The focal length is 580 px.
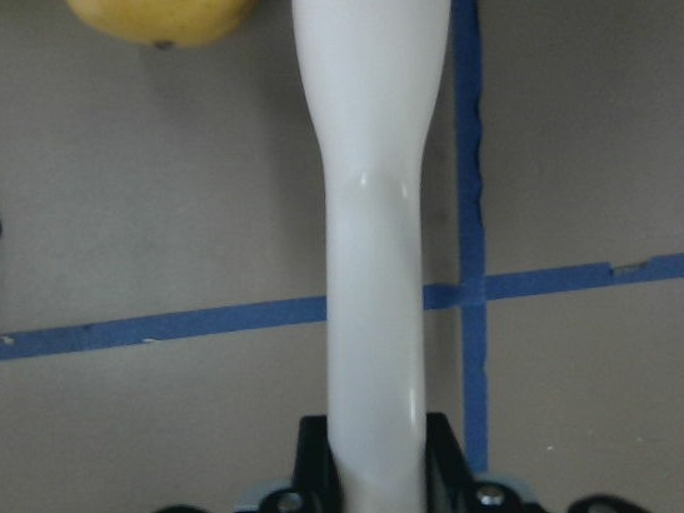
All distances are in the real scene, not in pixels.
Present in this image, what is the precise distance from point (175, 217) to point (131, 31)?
0.200ft

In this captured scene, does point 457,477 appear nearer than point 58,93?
Yes

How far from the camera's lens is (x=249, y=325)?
212mm

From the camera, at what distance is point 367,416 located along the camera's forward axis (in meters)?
0.14

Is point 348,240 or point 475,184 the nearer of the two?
point 348,240

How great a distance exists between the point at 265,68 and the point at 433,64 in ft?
0.21

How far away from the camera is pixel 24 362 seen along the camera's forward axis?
0.20m

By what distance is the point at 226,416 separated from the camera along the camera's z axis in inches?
8.68

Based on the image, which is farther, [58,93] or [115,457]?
[115,457]

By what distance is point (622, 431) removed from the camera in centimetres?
24.5

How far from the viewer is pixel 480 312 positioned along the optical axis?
0.729 ft

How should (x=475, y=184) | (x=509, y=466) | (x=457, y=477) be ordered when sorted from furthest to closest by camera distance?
1. (x=509, y=466)
2. (x=475, y=184)
3. (x=457, y=477)

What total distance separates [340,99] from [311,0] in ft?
0.08

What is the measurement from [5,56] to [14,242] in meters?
0.06

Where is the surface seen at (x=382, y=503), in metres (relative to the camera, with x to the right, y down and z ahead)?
(0.009, 0.058, 0.138)

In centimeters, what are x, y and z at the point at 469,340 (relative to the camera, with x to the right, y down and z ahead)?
(4.9, 3.2, 22.5)

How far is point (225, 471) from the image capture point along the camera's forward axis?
22.7cm

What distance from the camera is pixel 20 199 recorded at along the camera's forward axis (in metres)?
0.19

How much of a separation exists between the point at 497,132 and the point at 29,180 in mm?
160

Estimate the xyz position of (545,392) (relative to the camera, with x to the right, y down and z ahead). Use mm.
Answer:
(81, 54, 235)

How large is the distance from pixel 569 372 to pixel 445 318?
0.189 ft

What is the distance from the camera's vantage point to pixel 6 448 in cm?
21.3

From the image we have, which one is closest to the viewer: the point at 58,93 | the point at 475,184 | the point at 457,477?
the point at 457,477
